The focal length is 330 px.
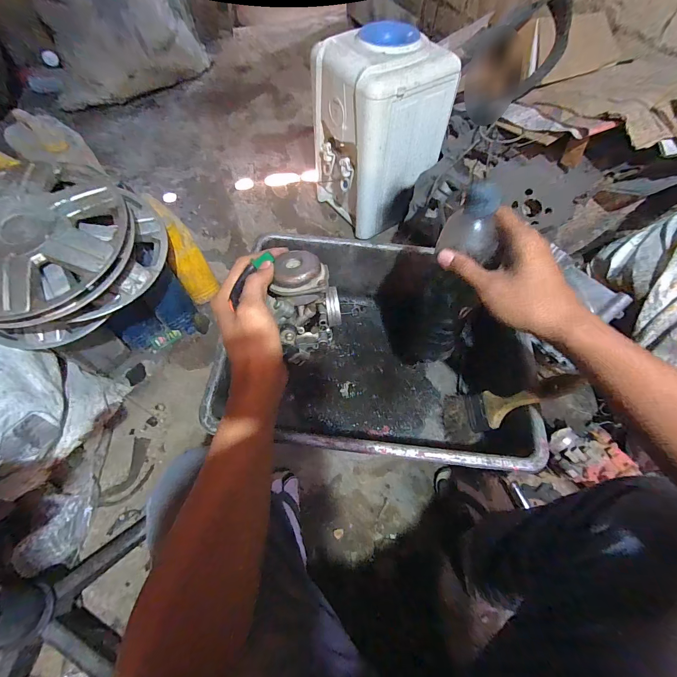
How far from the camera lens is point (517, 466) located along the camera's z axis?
13.58 inches

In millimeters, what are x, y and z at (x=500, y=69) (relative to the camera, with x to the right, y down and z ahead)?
(479, -797, 981)

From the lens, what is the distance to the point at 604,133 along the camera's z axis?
2.651ft

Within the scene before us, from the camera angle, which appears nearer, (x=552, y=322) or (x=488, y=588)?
(x=552, y=322)

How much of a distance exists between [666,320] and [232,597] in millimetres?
972

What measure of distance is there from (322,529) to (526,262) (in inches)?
26.51

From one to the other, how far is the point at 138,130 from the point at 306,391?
5.233 ft

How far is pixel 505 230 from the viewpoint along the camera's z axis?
309 mm

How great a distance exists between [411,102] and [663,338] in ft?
2.651

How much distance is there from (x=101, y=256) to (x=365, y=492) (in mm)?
729

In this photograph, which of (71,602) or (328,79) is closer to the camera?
(71,602)

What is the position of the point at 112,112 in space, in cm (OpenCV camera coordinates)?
(-103.6, -103.6, 151.3)

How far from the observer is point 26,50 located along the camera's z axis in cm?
154.5

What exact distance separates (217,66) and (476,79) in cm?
137.6

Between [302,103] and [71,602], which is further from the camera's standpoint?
[302,103]

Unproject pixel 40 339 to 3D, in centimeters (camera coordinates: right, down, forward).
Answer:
(-59.8, 0.1, 66.3)

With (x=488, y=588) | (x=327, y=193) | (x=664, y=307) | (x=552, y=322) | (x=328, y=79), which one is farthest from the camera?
(x=327, y=193)

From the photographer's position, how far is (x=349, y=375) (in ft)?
1.712

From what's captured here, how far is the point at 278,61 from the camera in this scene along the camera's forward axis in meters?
1.722

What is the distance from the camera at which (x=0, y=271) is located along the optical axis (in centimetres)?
55.5

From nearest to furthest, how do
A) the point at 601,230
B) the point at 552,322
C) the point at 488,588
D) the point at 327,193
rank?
the point at 552,322 → the point at 488,588 → the point at 601,230 → the point at 327,193

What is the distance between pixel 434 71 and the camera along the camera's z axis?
0.807 m

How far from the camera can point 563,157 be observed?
88.1cm
